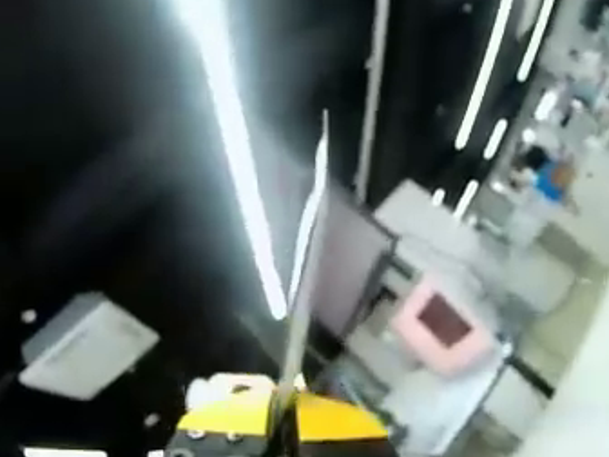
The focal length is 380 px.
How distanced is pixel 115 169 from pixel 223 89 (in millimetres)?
893

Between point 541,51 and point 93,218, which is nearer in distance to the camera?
point 93,218

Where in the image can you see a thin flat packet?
(307, 238)

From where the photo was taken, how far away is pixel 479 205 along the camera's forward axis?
4.200 meters

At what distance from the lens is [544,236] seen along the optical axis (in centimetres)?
304.1

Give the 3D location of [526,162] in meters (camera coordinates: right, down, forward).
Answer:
(2.601, -0.746, 3.915)

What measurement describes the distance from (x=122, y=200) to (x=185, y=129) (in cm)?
65.5

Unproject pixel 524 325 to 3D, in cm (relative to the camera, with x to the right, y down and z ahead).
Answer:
(227.4, 100.6, 341.7)

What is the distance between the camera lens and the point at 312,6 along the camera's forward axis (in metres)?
2.433

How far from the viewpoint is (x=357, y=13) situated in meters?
2.766

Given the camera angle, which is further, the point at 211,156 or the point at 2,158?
the point at 211,156

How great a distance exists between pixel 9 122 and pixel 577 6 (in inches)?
232.97

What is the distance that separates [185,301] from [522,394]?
9.595 ft

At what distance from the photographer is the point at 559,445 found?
0.414 meters

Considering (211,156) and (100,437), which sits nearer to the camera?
(211,156)

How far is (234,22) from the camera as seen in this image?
2.143 meters

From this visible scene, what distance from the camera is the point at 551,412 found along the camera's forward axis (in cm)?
52.6

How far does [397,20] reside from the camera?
2.922 meters
